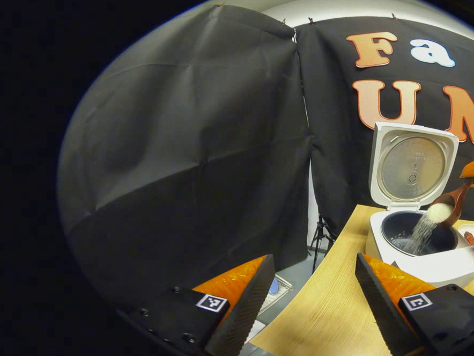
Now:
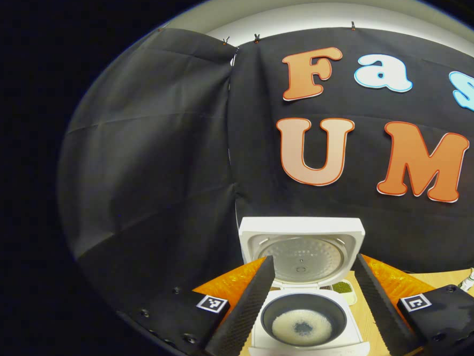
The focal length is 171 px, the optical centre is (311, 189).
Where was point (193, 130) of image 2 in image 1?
[277, 85]
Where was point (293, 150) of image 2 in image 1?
[370, 104]
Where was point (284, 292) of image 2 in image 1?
[390, 212]
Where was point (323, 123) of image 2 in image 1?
[395, 84]
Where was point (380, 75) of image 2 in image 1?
[430, 54]
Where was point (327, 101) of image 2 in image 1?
[393, 69]
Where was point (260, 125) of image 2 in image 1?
[333, 88]
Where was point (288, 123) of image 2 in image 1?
[363, 83]
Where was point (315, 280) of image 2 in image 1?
[417, 196]
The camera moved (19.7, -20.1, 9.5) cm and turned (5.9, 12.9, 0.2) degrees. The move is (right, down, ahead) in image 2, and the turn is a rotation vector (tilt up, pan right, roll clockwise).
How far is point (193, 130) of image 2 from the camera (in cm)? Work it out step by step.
Match in image 1: (277, 85)
Lens distortion: too large to triangulate
Depth by eye ≈ 56.4 cm
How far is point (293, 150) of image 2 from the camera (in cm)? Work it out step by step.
Match in image 1: (370, 104)
Lens distortion: too large to triangulate
Depth by eye ≈ 71.4 cm
